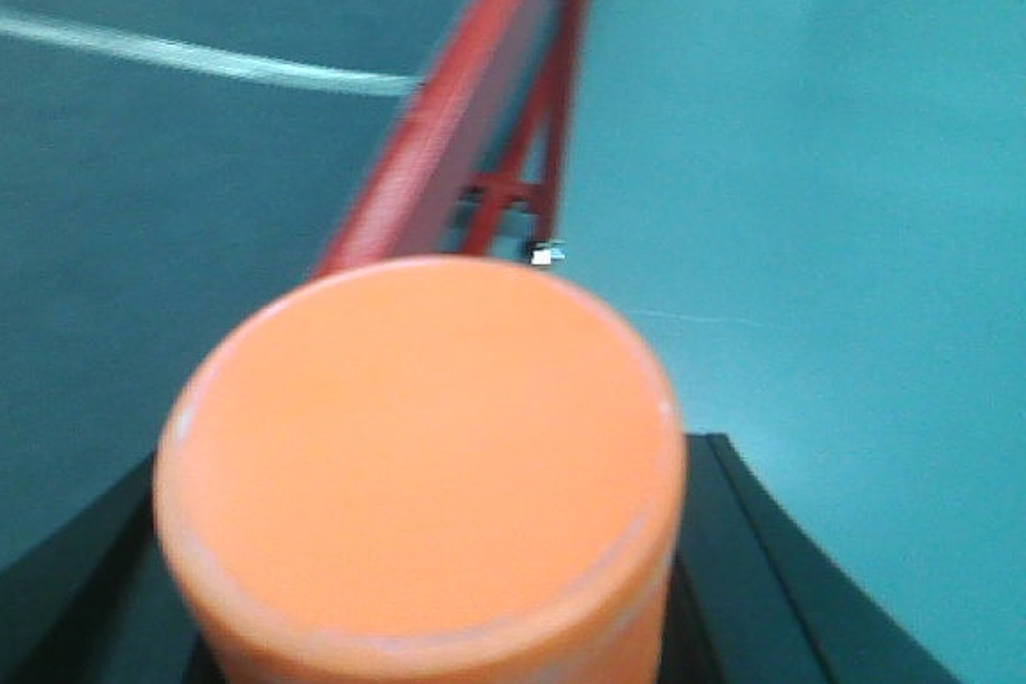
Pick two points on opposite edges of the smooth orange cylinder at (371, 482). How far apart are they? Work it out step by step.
Physical size ≈ 4.9 cm
Edges: (156, 482), (683, 482)
Size in the image = 683 - 156 = 527 px
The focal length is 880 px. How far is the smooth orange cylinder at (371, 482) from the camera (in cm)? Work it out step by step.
Distance from the camera = focal length × physical size / size in the image = 880 × 4.9 / 527 = 8.2 cm
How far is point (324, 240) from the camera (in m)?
0.505
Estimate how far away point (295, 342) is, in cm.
9.7
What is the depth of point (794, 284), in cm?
158.5
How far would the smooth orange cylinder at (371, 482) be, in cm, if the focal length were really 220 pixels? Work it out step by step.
Distance from the camera = focal length × physical size / size in the image = 220 × 4.9 / 527 = 2.0 cm
